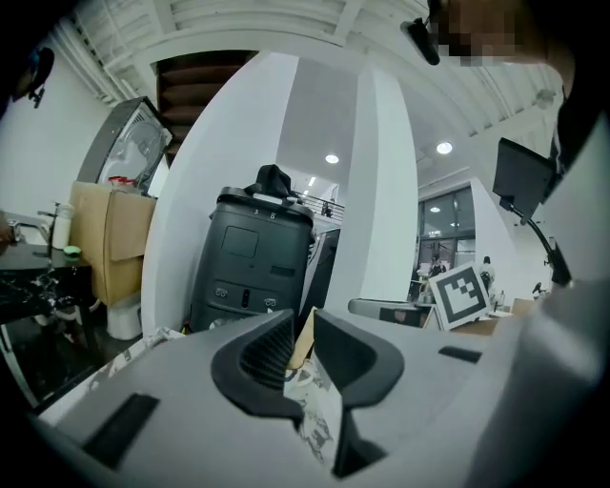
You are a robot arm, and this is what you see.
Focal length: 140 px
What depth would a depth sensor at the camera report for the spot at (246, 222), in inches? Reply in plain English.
24.6 inches from the camera.
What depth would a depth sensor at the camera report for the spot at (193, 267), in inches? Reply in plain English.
30.2 inches from the camera.
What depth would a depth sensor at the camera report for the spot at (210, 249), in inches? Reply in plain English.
23.4 inches from the camera.
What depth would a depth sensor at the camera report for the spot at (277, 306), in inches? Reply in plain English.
25.4 inches from the camera.
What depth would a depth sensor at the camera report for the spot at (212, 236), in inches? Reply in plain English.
23.7 inches from the camera.
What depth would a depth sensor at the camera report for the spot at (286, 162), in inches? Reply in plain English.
229.0 inches from the camera.
